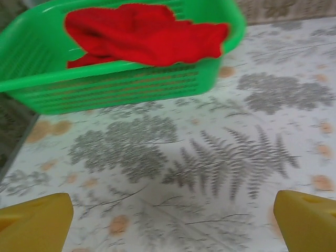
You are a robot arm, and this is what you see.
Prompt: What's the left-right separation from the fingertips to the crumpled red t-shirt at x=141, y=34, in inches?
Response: Approximately 1.3in to the left.

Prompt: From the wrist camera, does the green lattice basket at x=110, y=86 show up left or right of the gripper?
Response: Pretty sure it's left.

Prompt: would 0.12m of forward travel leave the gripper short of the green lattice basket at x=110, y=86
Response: yes

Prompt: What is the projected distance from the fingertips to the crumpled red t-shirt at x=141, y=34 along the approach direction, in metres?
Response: 0.172m ahead.

